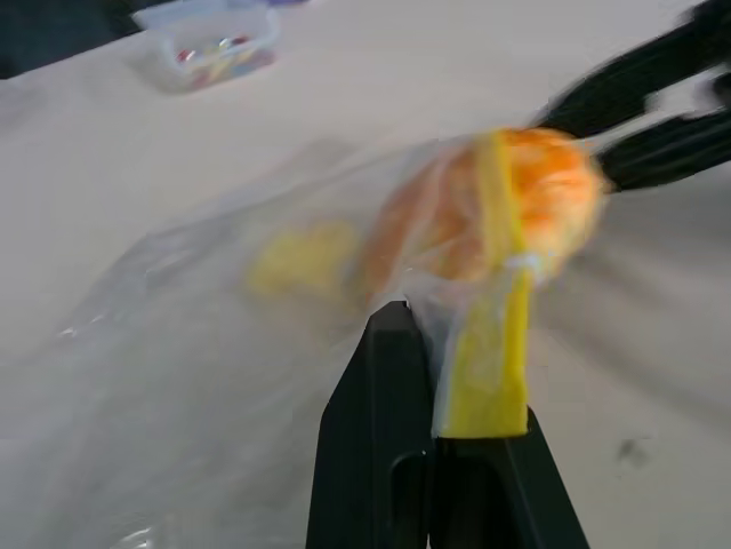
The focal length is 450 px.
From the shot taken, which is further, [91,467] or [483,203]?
[91,467]

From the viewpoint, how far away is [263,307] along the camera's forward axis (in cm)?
20.6

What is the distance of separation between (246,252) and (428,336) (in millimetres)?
173

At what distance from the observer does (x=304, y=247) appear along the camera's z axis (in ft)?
0.751

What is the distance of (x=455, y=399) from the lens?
62 millimetres

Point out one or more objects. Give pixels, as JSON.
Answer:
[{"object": "clear plastic bag", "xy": [217, 343]}]

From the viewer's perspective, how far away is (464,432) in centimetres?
6.1

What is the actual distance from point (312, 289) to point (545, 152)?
0.120m

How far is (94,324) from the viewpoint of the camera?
0.206 m

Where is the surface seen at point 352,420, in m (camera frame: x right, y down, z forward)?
(-0.002, 0.020, 0.064)

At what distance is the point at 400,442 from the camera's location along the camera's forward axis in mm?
58

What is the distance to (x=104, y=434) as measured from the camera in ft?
0.556

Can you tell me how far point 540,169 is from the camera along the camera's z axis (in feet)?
0.381

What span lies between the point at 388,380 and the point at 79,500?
0.148m

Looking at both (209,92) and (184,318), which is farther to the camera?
(209,92)

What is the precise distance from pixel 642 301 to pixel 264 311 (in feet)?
0.544

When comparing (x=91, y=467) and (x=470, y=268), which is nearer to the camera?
(x=470, y=268)

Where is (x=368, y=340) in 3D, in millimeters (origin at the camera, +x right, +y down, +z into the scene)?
(1, 10, 75)
